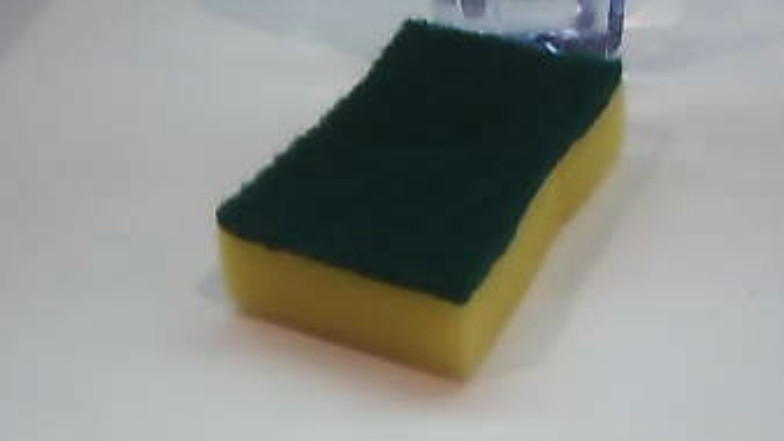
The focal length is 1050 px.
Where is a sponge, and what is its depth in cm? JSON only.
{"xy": [393, 235], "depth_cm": 24.8}
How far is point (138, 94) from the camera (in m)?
0.356
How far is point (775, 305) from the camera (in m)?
0.261
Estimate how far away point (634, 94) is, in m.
0.334
